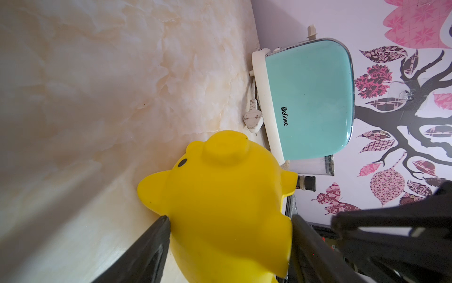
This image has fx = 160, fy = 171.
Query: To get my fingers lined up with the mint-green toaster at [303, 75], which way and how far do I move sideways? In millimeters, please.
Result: 160mm right.
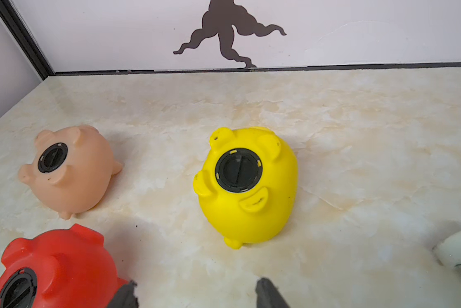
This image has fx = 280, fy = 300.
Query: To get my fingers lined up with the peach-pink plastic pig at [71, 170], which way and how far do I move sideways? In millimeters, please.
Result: 157mm left.
